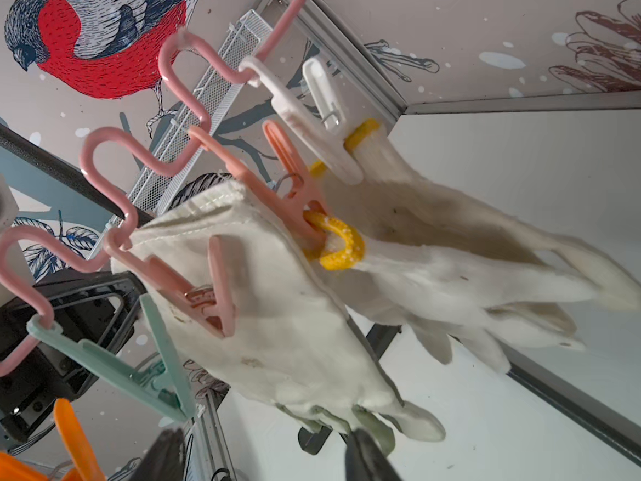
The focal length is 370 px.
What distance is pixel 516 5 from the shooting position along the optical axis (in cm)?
50.9

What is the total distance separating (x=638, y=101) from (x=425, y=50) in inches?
11.84

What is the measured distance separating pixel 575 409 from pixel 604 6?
394mm

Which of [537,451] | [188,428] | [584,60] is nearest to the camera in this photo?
[537,451]

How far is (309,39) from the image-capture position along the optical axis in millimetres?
734

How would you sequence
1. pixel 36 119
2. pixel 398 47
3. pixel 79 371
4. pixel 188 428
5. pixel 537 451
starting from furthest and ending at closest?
1. pixel 188 428
2. pixel 398 47
3. pixel 36 119
4. pixel 537 451
5. pixel 79 371

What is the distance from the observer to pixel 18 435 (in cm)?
18.7

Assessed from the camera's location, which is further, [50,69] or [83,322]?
[50,69]

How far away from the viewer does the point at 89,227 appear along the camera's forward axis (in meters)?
0.637

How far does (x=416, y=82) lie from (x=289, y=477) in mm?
688

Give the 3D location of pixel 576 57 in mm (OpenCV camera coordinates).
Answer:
(315, -216, 523)

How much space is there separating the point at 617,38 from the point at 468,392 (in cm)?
40.8

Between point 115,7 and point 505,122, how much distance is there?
0.648 m

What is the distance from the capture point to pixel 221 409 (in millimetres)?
760

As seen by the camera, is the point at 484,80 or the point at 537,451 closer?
the point at 537,451

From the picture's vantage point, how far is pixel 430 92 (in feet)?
2.495

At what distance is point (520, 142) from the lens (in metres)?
0.560

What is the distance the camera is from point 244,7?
0.665m

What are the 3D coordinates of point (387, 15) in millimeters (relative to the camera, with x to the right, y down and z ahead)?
(108, -355, 646)

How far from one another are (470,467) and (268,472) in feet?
1.044

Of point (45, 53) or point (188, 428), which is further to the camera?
point (188, 428)

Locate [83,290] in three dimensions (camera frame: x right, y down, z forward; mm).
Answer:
(-137, 27, 193)

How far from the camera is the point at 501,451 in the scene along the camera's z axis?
39.8 cm
